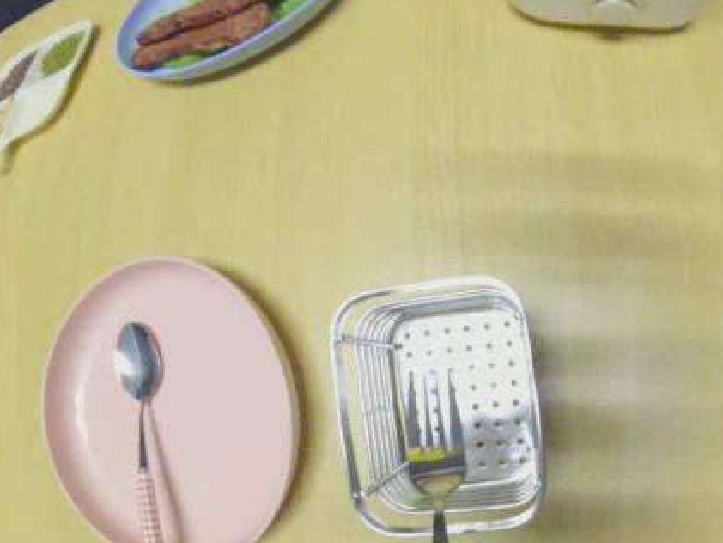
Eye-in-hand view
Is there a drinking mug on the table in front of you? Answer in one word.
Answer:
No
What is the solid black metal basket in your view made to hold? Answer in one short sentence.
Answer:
The metal basket is silver with holes in its base, not solid black, and I can't tell what it is meant to hold.
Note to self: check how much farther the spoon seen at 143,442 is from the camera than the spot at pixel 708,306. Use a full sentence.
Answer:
The depth of the spoon seen at 143,442 exceeds that of the spot at pixel 708,306 by 2.3 inches.
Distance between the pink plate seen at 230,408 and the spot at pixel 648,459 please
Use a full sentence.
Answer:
distance from the pink plate seen at 230,408 to the spot at pixel 648,459 is roughly 9.7 inches
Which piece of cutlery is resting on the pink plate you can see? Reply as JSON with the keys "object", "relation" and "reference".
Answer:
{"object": "spoon", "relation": "on", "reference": "pink plate"}
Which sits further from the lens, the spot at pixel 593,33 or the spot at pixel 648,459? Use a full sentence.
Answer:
As for the spot at pixel 648,459 and the spot at pixel 593,33, the farther away is the spot at pixel 593,33.
